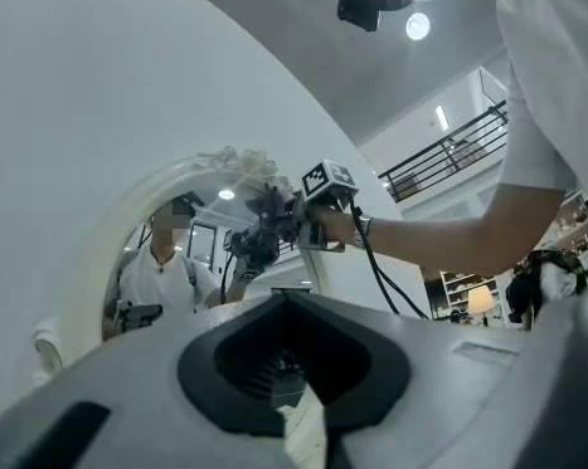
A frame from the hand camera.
- How far is the spot at pixel column 258, row 34 from where the picture was taken, in meters?
- ~2.2 metres.
- Measure the straight-line distance from the spot at pixel column 336, row 233 to the spot at pixel column 194, row 35. Measure in meters.
- ~0.9 metres.
- From the camera, how far is the spot at pixel column 368, row 131, in meters?
- ~4.0 metres.
- For the spot at pixel column 412, row 120 and the spot at pixel column 291, row 47, whose distance to the camera is larger?
- The spot at pixel column 412, row 120.
- which is nearer, the spot at pixel column 453, row 203 or the spot at pixel column 194, row 35
- The spot at pixel column 194, row 35.
- So how far away from us is the spot at pixel column 336, row 233 in this picture, in meters?
- ~0.3 metres.
